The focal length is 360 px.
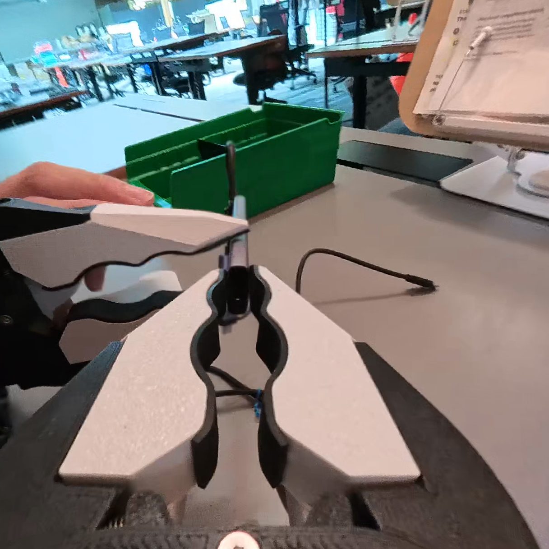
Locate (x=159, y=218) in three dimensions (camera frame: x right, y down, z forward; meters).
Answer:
(-0.049, -0.022, 0.148)

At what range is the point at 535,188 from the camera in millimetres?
497

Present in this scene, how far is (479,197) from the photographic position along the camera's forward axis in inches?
19.83

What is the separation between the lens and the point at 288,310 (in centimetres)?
10.7

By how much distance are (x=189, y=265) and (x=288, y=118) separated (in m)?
0.356

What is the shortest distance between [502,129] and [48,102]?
115.09 inches

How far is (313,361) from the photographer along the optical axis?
3.46 inches

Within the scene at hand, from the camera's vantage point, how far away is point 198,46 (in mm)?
4228

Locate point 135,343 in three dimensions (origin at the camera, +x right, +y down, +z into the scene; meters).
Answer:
(-0.036, 0.018, 0.088)

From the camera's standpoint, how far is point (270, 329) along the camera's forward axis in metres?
0.100

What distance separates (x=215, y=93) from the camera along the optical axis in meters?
5.037

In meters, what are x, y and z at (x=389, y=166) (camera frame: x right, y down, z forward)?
(0.181, -0.173, 0.640)

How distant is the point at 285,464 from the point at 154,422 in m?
0.027

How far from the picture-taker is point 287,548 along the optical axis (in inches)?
1.88

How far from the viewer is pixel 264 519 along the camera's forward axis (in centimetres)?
20.5
